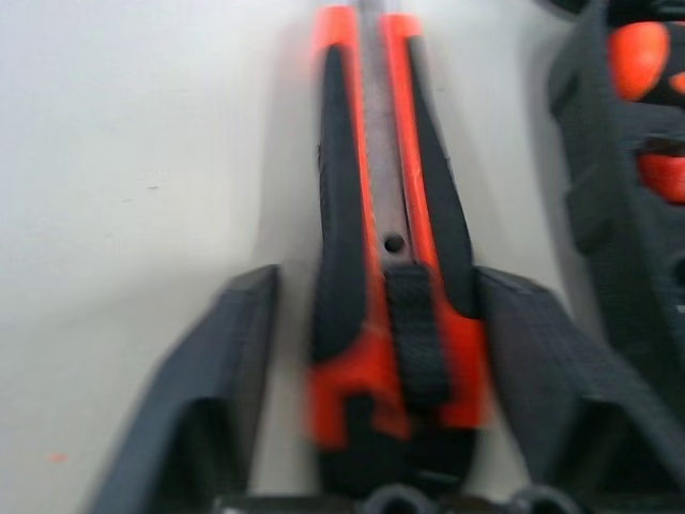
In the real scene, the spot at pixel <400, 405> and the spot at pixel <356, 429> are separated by 1.0cm, point to point.
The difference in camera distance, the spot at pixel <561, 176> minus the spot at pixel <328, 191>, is 3.2cm.
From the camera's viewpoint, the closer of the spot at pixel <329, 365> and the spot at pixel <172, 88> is the spot at pixel <329, 365>.
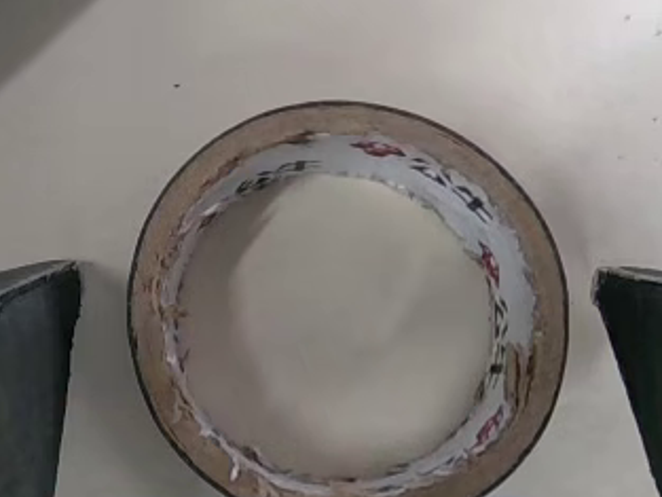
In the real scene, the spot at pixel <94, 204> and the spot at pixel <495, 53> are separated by 5.9cm, point to point.
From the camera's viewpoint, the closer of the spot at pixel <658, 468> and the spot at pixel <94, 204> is the spot at pixel <658, 468>.
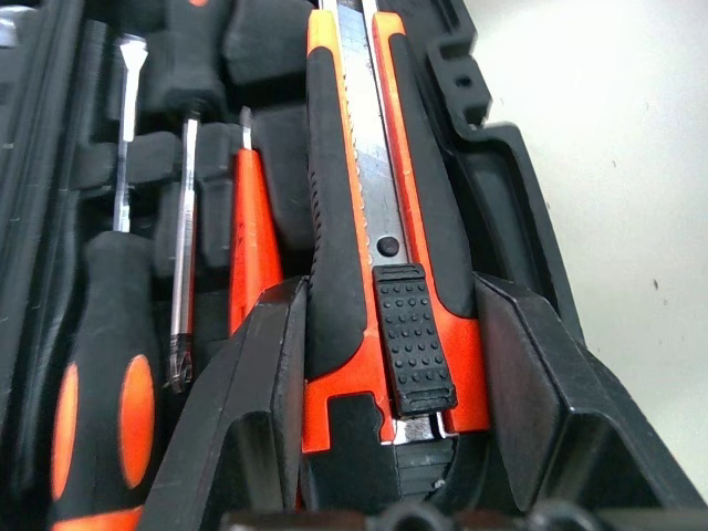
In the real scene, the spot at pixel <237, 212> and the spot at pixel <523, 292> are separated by 8.1cm, point to point.
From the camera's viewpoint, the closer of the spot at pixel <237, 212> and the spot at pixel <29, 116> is the spot at pixel <237, 212>.
